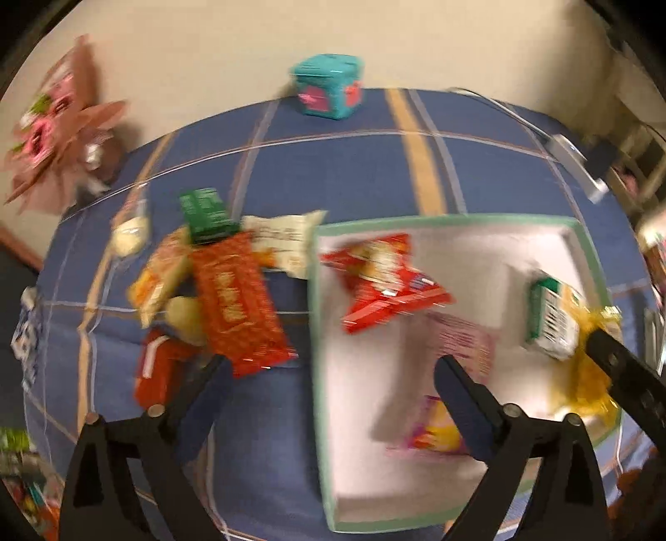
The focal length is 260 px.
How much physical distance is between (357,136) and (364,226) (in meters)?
0.16

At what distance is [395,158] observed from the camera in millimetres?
258

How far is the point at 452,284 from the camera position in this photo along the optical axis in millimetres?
197

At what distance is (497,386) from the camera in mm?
161

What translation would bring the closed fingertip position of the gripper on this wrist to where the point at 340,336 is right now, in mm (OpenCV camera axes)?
(7, 4, 62)

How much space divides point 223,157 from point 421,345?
0.33m

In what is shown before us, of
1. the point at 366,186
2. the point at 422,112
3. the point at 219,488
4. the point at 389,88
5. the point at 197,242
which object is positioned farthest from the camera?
the point at 389,88

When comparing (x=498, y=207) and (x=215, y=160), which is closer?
(x=498, y=207)

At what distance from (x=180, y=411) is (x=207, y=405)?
1.5 centimetres

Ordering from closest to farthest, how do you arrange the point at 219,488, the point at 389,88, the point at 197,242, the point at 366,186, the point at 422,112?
the point at 219,488
the point at 197,242
the point at 366,186
the point at 422,112
the point at 389,88

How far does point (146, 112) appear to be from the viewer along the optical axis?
32.2 centimetres

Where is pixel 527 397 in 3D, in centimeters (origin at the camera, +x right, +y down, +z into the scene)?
(16.3, 9.3, 15.1)

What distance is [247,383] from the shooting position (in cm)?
18.6

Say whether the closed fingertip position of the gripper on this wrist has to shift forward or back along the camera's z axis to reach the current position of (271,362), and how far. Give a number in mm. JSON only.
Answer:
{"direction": "forward", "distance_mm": 42}

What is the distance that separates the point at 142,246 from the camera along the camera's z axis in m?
0.24

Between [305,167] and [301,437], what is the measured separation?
0.877ft

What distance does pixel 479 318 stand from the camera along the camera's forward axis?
18.3 centimetres

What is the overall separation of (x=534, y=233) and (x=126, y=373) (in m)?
0.46

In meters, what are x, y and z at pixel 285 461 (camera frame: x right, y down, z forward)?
(-0.035, 0.134, 0.159)

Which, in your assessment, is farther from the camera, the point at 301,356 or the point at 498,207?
the point at 498,207

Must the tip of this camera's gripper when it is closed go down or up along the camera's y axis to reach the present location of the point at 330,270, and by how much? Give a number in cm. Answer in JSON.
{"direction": "up", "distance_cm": 4.7}

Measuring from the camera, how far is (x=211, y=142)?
321 mm

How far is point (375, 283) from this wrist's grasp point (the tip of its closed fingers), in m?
0.05

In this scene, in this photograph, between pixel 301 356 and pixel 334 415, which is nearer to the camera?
pixel 334 415

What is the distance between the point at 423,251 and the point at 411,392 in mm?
116

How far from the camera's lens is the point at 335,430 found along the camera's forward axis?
16.5cm

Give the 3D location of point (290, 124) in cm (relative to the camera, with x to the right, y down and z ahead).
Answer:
(-5.8, -23.0, 30.9)
